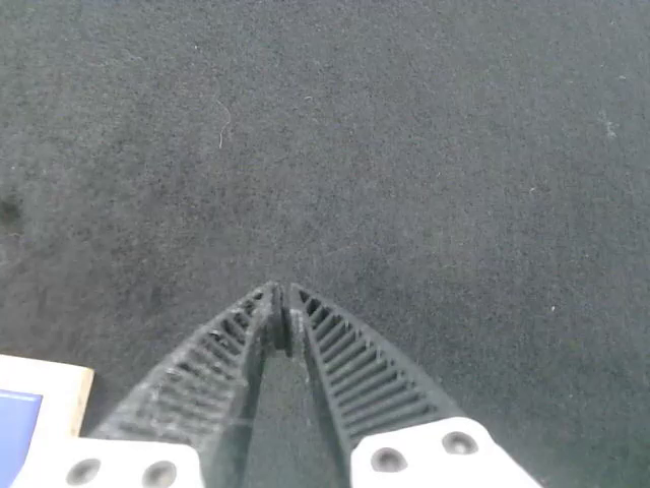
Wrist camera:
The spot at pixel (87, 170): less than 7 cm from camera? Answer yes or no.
No
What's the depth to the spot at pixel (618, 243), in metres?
That's 0.187 m.
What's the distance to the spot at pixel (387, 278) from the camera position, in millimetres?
About 174 mm.
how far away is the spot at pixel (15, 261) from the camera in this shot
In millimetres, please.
I'd say 163 mm.
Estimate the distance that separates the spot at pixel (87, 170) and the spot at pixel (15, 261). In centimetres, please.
Looks like 4.1 cm.
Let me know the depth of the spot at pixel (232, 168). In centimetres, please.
The spot at pixel (232, 168) sits about 18.0 cm away.
